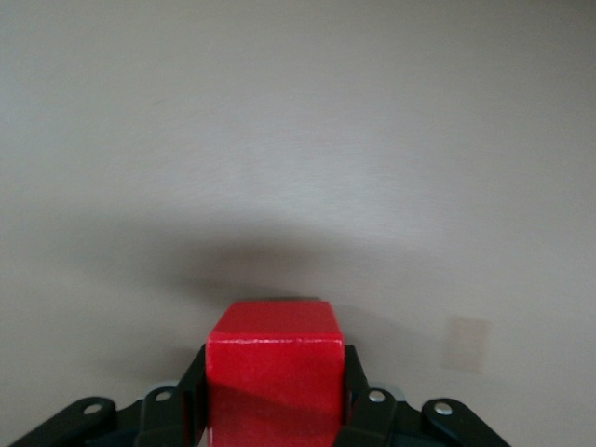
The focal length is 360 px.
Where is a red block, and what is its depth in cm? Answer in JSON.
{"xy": [274, 353], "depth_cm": 12.6}
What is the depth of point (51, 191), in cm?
18.1
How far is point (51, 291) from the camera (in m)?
0.182
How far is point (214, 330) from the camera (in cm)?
13.3
